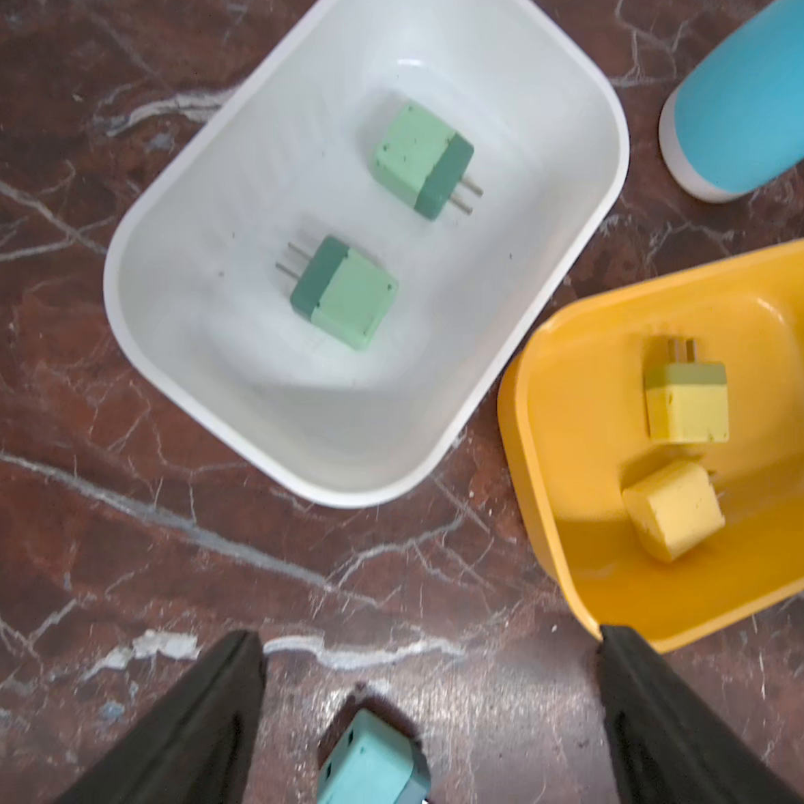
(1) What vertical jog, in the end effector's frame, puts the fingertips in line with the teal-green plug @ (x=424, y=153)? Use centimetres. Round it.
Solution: Up: 8 cm.
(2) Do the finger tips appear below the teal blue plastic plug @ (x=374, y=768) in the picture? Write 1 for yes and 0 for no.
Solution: 0.
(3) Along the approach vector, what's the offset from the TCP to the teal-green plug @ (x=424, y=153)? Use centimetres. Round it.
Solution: 22 cm.
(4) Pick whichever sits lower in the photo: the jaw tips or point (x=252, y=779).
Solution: Point (x=252, y=779).
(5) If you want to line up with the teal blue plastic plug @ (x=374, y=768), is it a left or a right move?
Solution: Left.
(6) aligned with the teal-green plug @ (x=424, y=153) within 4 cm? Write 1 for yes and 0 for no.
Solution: 0
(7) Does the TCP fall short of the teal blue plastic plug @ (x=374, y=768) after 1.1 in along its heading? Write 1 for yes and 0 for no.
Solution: 1
